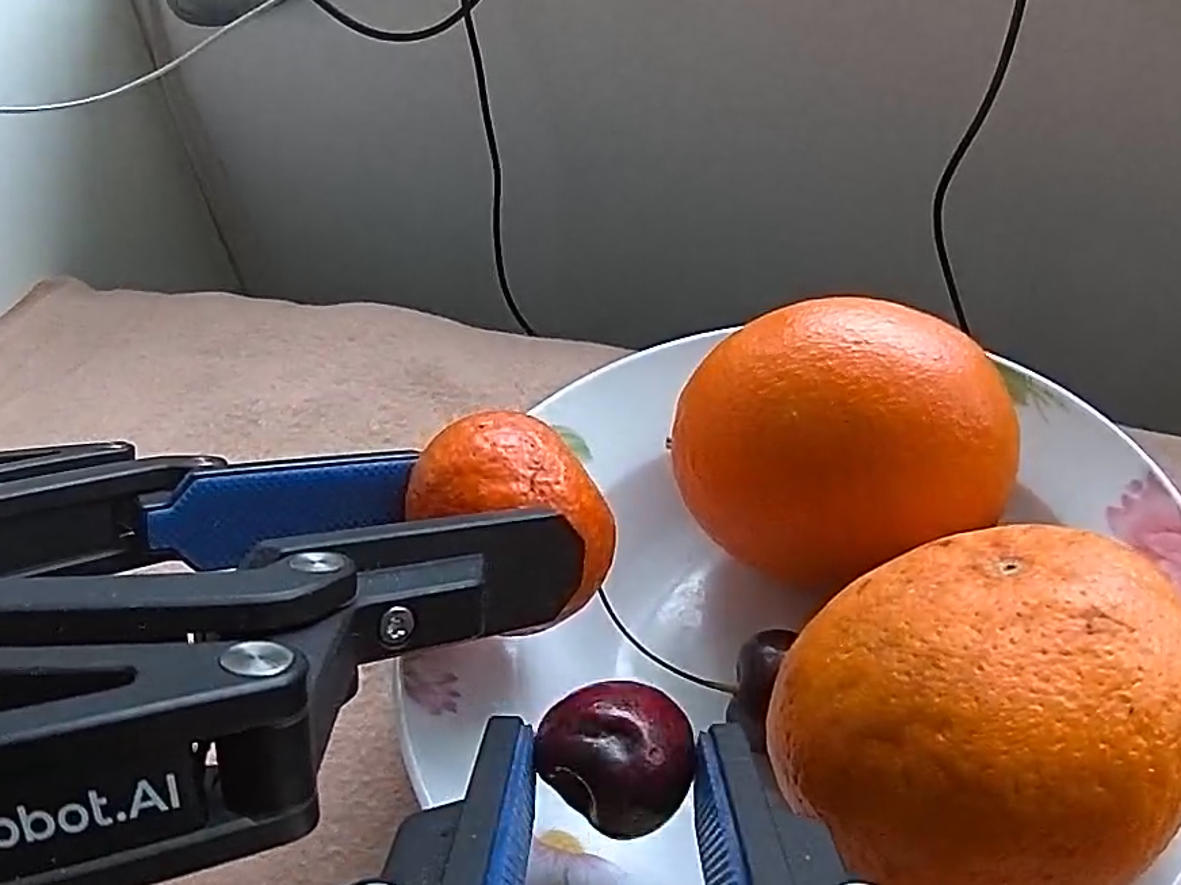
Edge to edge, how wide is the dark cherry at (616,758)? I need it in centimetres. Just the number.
2.3

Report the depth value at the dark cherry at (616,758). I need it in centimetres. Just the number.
11.3

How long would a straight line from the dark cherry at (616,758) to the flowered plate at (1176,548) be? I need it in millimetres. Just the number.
134

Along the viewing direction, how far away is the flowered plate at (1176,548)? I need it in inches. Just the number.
6.0

